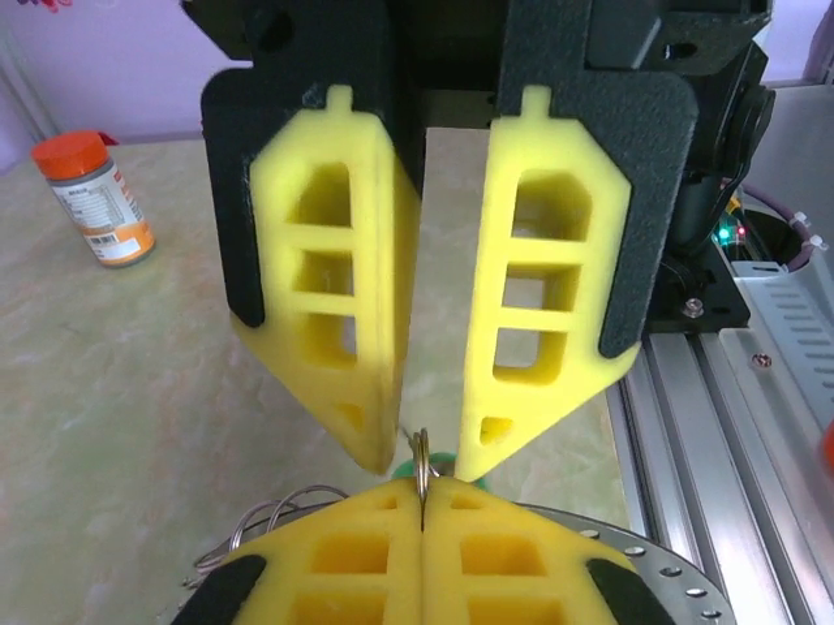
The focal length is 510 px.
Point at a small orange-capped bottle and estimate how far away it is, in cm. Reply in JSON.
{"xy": [82, 175], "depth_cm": 40.6}
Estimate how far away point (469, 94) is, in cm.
10.6
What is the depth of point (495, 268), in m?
0.077
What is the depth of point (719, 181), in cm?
32.4
